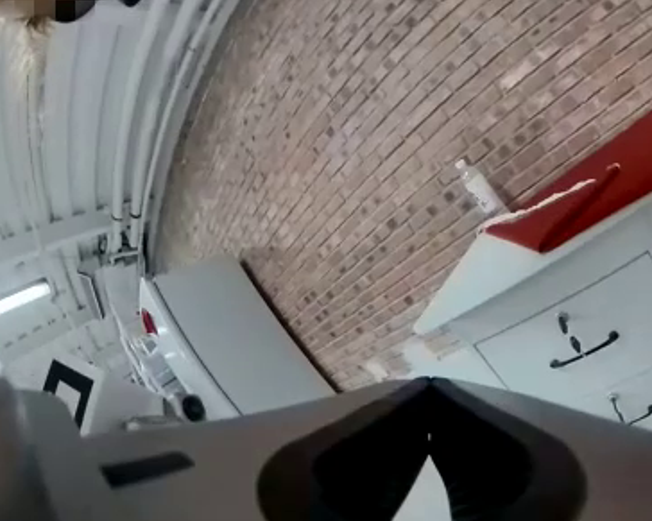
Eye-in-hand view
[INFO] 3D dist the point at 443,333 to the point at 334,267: 59.8 cm
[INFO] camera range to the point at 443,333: 105.8 cm
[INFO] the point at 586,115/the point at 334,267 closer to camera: The point at 586,115
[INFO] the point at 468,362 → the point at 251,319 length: 119.1 cm
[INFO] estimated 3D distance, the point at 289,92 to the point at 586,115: 122.1 cm
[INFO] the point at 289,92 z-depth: 118.8 cm
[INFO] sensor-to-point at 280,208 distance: 145.1 cm
